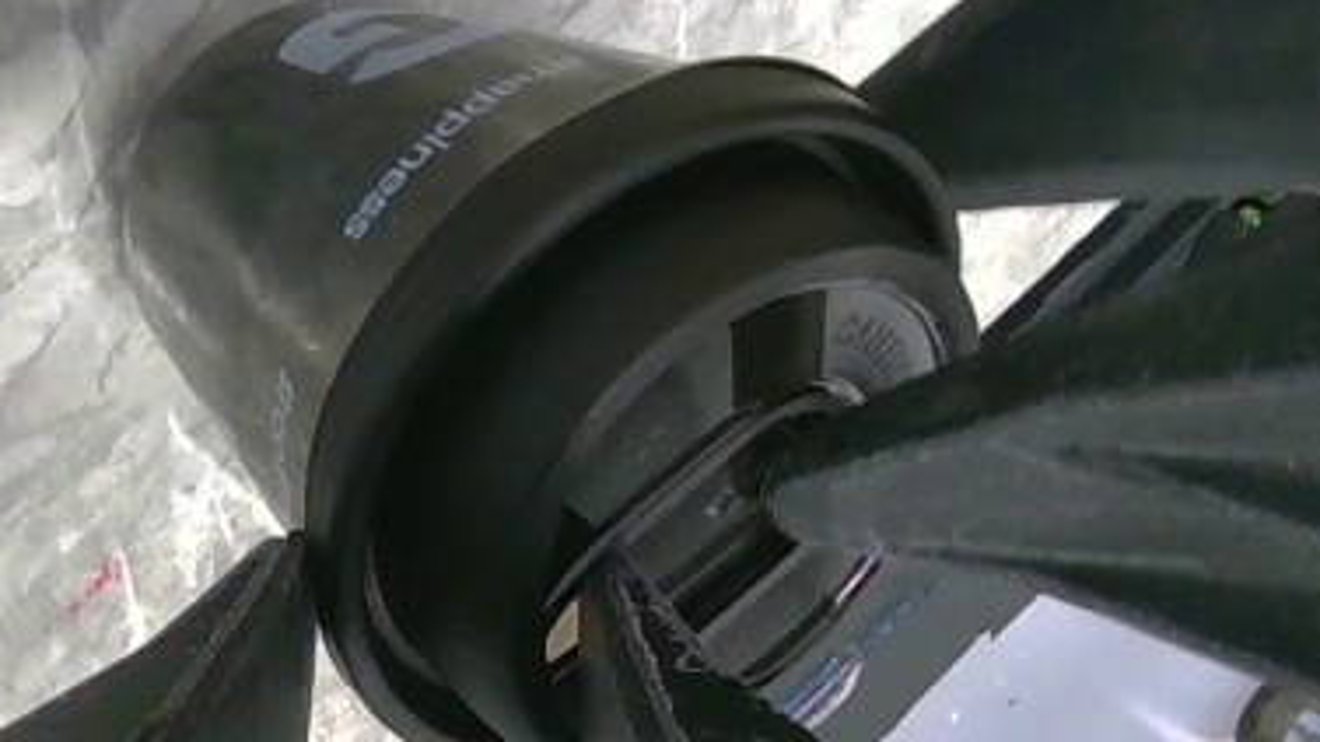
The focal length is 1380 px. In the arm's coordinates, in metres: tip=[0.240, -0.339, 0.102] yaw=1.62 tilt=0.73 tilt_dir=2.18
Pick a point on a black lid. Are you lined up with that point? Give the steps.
Black lid: pixel (526, 355)
Where the gripper would land if lowered straight down: (445, 577)
Gap right in the picture ≈ 0.003 m
Gap up in the picture ≈ 0.030 m
Picture right, in the arm's axes = (cos(yaw), sin(yaw)) = (cos(1.62), sin(1.62)) = (-0.049, 0.999)
Picture up, in the arm's axes = (-sin(yaw), cos(yaw)) = (-0.999, -0.049)
Move = gap right * picture right + gap up * picture up = 0.003 * (-0.049, 0.999) + 0.030 * (-0.999, -0.049) = (-0.030, 0.002) m
Target = tip + move = (0.240, -0.339) + (-0.030, 0.002) = (0.210, -0.337) m
Length of the move = sqrt((-0.030)^2 + 0.002^2) = 0.030 m
Lined up (within 0.02 m)? 0.030 >= 0.02, so no
